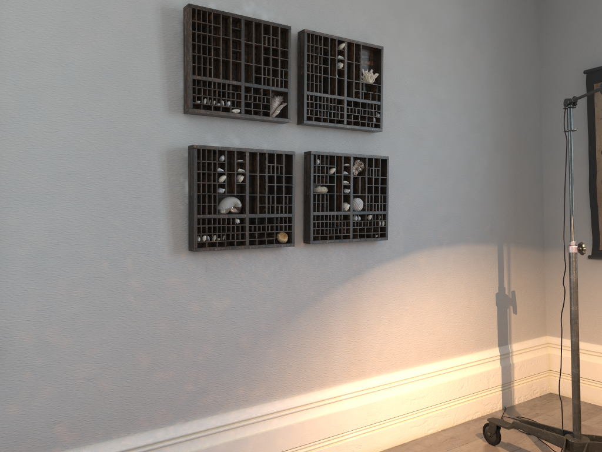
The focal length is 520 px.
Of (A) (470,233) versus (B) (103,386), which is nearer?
(B) (103,386)

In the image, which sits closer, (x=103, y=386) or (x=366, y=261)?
(x=103, y=386)

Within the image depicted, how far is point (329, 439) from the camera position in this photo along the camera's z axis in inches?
94.2

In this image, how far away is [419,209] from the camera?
2.79 m

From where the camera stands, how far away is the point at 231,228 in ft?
6.92

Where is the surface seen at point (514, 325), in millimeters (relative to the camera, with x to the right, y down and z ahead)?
(1321, 639, 3232)

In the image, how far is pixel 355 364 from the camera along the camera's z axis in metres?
2.54

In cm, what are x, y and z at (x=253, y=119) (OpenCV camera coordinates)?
(-20, -44, 221)

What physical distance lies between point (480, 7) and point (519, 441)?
2422 millimetres

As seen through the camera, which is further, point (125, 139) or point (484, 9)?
point (484, 9)

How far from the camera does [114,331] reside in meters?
1.91

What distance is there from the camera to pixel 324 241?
7.77ft

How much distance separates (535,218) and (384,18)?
64.9 inches

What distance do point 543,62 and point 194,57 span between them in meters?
2.45

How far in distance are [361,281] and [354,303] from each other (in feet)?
0.38

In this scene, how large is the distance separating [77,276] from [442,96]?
2095mm

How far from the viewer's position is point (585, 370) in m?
3.17

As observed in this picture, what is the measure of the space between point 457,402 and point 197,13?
236cm

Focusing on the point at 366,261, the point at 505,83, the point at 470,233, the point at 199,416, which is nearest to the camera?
the point at 199,416

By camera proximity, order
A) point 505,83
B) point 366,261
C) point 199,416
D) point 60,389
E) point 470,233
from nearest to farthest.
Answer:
point 60,389 → point 199,416 → point 366,261 → point 470,233 → point 505,83

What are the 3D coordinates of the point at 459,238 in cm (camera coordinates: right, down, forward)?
(90, 9, 296)

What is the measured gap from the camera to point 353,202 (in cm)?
248

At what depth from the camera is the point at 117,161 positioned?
6.32 feet
